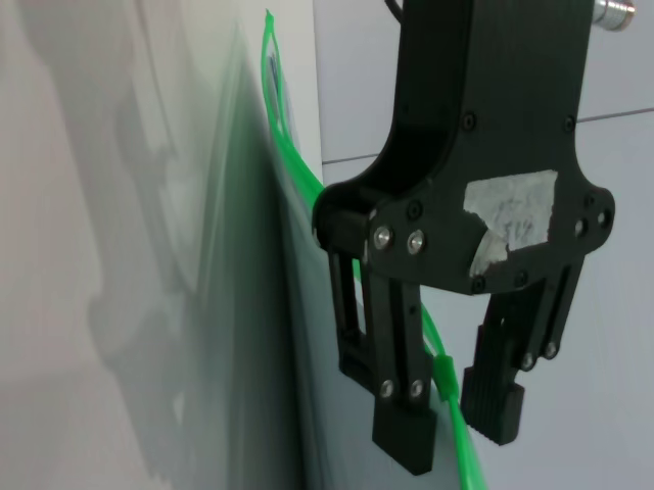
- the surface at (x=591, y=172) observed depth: 0.482 meters
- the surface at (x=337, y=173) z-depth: 0.563 meters
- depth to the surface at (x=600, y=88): 0.498 meters
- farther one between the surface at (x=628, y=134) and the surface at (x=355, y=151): The surface at (x=355, y=151)
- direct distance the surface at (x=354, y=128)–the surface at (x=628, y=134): 0.225 meters
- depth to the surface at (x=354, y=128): 0.562 meters
